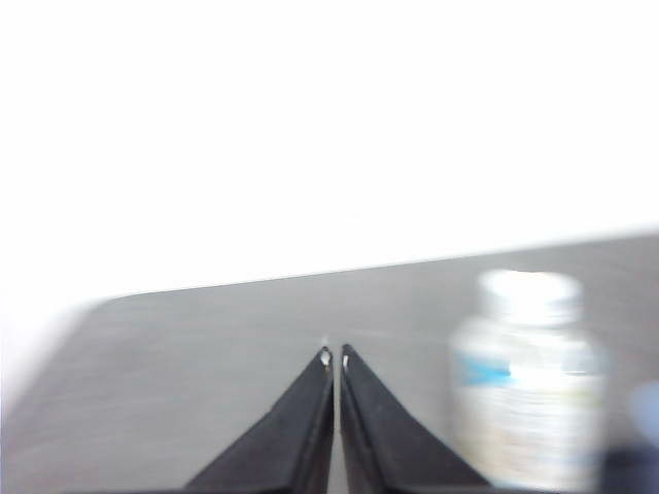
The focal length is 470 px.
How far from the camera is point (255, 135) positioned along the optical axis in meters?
0.648

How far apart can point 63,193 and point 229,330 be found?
0.305m

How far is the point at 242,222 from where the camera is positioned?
0.702m

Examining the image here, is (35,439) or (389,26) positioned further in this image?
(389,26)

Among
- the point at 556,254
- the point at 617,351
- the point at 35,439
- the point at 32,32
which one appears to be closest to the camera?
the point at 35,439

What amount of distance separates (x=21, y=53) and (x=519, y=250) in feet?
2.514

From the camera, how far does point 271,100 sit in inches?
24.75

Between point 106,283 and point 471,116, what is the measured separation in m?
0.599

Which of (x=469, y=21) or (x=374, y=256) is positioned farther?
(x=374, y=256)

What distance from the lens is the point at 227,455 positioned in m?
0.076

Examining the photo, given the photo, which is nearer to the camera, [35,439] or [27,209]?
[35,439]

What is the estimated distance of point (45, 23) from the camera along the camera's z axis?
0.581 metres

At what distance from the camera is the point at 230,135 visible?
2.116 feet

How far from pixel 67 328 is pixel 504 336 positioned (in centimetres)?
64.7

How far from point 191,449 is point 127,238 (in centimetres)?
36.7

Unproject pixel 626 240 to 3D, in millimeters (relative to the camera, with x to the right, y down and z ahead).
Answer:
(476, -12, 773)

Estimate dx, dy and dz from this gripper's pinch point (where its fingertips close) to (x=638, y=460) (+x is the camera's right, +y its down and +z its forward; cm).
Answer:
(24.9, 14.7, 26.3)

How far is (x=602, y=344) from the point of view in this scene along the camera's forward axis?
1.746ft

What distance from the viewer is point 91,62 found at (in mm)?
600

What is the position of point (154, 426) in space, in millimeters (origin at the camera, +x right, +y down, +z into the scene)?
(-185, 182, 478)

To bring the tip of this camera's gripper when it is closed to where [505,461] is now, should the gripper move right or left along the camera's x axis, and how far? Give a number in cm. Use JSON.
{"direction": "right", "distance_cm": 8.9}

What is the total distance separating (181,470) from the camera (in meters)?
0.424

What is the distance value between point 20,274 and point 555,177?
82.2 centimetres

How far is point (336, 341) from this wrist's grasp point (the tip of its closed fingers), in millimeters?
468

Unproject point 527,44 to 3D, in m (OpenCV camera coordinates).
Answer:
(0.256, -0.274, 0.632)

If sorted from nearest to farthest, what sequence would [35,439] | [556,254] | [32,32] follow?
[35,439]
[32,32]
[556,254]

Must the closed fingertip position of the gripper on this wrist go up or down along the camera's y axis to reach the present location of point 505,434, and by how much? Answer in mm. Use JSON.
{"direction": "down", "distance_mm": 69}
